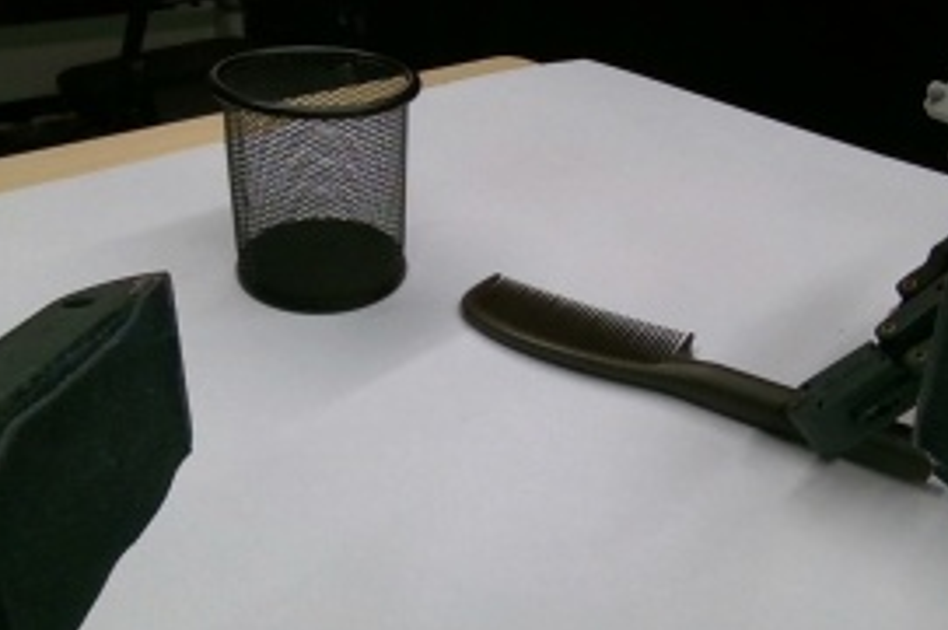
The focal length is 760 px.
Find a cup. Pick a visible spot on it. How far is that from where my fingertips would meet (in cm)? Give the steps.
Where the fingertips would meet: at (570, 314), depth ≈ 11.2 cm
Cup: at (288, 117), depth ≈ 29.6 cm
Ahead = object depth - fingertip depth = 29.6 - 11.2 = 18.4 cm
Right of the fingertips ≈ -9.3 cm
Down from the fingertips ≈ -7.4 cm
Total distance = √(ahead² + right² + down²) = √(18.4² + (-9.3)² + (-7.4)²) = 21.9 cm
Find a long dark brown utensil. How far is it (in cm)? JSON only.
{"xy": [547, 327], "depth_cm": 34.7}
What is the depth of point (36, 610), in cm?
6.6
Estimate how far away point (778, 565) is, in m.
0.255
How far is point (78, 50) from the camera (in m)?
1.550
